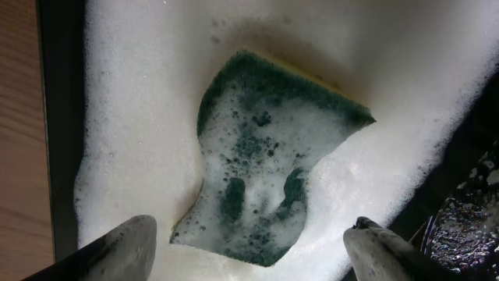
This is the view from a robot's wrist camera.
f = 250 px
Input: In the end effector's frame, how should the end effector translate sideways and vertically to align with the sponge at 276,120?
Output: Right 1.3 centimeters, up 2.8 centimeters.
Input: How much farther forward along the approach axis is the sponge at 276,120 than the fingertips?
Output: 4.2 centimeters.
